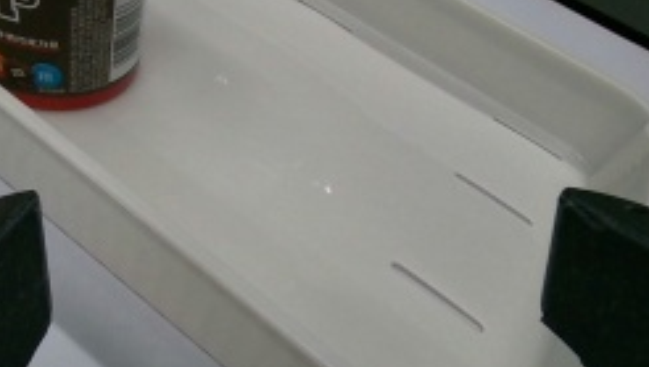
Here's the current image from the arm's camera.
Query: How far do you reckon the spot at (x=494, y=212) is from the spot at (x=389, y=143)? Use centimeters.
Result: 5.0 centimeters
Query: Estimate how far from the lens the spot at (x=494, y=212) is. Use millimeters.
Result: 242 millimeters
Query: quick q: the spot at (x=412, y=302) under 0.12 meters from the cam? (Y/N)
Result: N
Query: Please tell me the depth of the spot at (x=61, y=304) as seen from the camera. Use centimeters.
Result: 15.4 centimeters
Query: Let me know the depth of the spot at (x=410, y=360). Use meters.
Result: 0.182 meters
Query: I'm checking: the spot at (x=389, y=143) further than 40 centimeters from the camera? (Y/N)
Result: N
